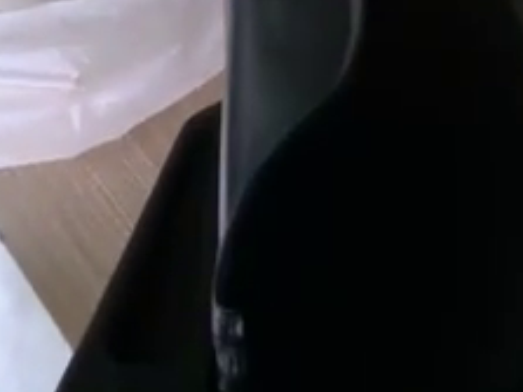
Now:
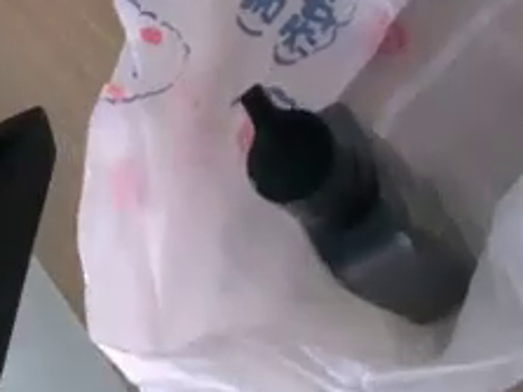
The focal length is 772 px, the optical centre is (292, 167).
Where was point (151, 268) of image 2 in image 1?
out of view
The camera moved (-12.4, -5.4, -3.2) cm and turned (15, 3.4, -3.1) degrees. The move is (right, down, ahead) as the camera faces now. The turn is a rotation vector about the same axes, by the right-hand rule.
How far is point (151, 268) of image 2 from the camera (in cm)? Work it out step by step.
Same point in image 1: out of view, so can't triangulate
Depth ~ 31.7 cm
